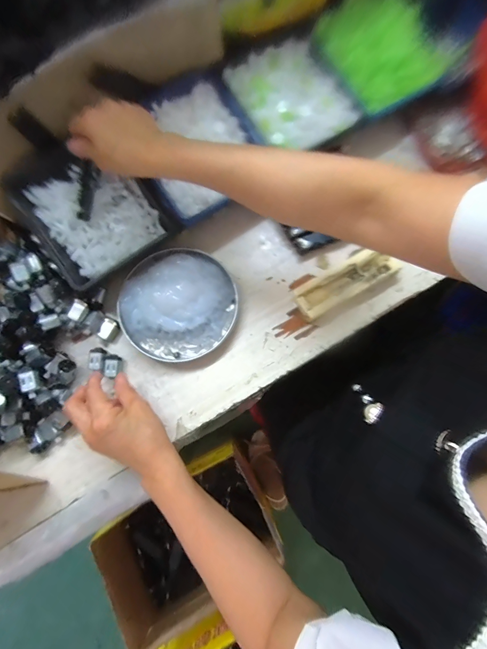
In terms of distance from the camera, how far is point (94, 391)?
326 mm

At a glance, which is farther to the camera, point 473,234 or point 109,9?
point 109,9

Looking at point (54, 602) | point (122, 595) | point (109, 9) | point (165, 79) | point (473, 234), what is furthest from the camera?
point (54, 602)

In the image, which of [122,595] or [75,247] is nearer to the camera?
[75,247]

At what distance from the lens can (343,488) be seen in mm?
431

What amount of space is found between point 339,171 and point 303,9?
359 millimetres

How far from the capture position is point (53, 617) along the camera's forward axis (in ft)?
3.23

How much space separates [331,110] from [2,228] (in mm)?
458

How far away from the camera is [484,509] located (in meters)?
0.19

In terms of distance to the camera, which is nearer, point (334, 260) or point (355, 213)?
point (355, 213)

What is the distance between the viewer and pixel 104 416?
30.4cm

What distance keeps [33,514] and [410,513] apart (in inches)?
16.92

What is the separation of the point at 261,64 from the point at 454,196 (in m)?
0.35

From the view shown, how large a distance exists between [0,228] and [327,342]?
1.441 ft

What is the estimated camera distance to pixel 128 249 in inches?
15.56

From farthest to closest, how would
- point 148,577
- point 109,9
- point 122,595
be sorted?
point 148,577 → point 122,595 → point 109,9

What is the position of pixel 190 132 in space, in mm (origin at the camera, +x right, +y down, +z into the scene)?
(-68, -248, 413)

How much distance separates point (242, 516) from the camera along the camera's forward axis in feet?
2.40

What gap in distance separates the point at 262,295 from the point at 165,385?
169mm

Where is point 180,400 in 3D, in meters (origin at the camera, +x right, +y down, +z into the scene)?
(-0.076, 0.092, 0.387)

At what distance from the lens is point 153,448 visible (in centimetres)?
30.9

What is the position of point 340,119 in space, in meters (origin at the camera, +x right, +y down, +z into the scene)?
(0.131, -0.276, 0.430)

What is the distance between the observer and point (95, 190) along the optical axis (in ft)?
1.33
